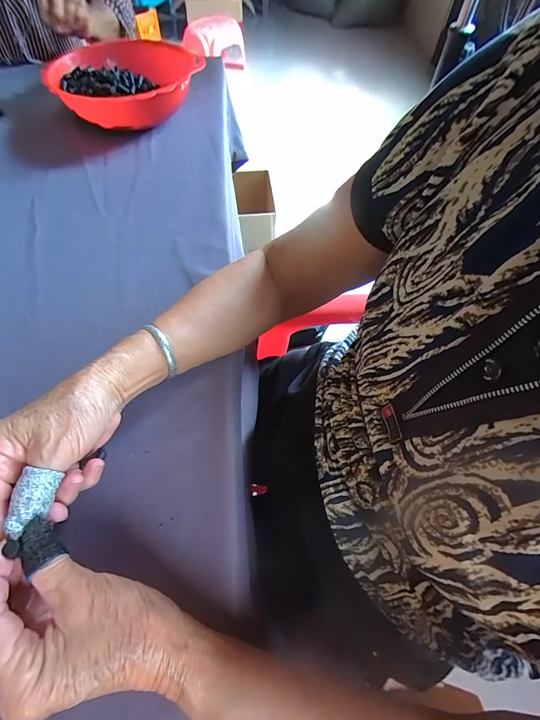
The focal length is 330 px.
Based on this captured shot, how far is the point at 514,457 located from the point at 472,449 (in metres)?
0.018

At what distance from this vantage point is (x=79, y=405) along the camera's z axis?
0.230 meters

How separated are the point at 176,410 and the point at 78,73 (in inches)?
24.64

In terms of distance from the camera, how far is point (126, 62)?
0.615 m

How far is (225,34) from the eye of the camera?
1.907 meters

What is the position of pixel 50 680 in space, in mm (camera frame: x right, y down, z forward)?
(-112, 162, 154)

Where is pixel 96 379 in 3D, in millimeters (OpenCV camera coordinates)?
(-136, 16, 249)

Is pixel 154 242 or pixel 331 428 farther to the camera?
pixel 154 242

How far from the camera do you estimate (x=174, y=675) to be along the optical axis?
0.565 ft

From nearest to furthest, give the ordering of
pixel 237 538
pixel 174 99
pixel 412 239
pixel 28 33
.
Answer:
pixel 412 239 → pixel 237 538 → pixel 174 99 → pixel 28 33

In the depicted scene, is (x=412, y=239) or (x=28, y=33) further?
(x=28, y=33)

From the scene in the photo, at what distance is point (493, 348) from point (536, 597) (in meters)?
0.121

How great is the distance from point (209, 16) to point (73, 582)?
106.22 inches

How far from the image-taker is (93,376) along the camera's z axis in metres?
0.248

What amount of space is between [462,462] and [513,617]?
0.255 feet

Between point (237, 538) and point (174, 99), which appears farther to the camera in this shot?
point (174, 99)

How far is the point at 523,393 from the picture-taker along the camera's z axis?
160 mm

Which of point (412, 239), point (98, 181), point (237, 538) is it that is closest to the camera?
point (412, 239)

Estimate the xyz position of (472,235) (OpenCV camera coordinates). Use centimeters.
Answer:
(11.4, -7.0, 19.4)

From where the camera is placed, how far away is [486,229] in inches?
7.38

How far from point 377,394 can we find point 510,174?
0.144 meters

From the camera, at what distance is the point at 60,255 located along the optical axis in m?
0.427

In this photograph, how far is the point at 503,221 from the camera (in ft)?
0.589
